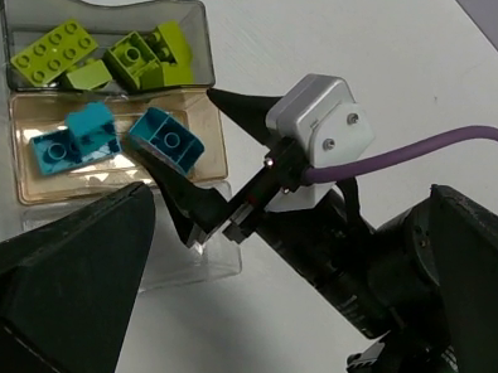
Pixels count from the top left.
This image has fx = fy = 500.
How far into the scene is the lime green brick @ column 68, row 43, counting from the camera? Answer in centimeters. ~41.5cm
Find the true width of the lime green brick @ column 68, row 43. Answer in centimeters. ~3.2cm
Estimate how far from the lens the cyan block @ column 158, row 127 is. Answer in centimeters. ~42.4cm
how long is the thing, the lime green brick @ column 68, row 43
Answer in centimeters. ~6.2cm
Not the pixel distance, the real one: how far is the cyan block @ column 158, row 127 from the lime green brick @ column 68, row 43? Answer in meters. ~0.103m
